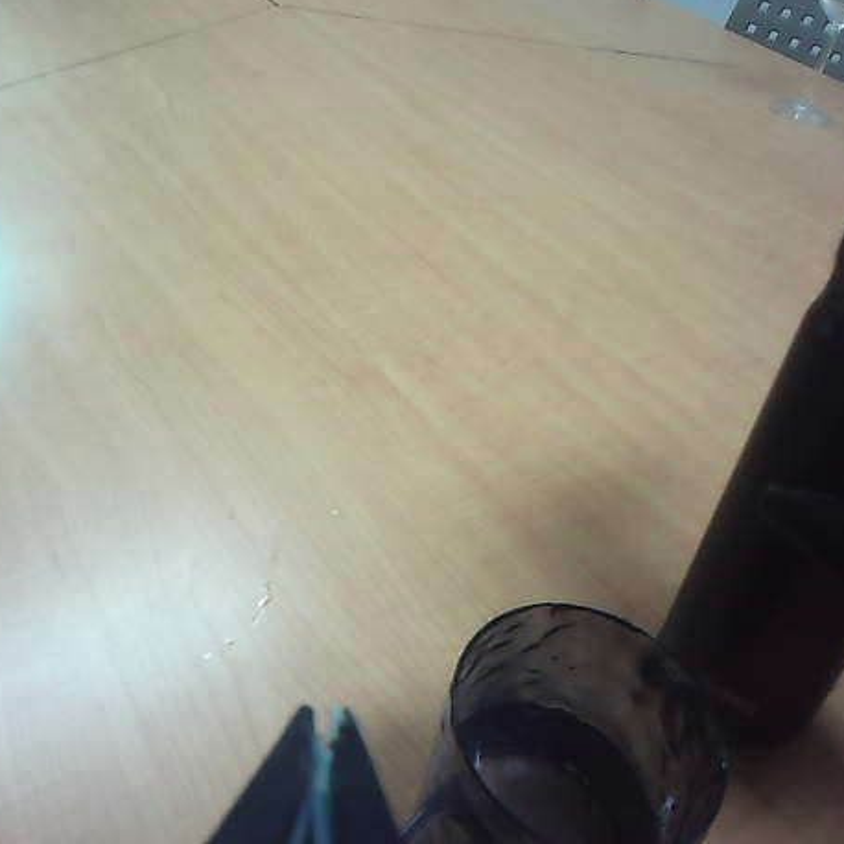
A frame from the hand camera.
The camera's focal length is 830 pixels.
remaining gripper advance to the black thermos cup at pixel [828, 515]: 13.0 cm
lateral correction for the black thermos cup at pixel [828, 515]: right
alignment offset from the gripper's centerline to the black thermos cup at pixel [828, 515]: 12.9 cm to the right; 6.4 cm down
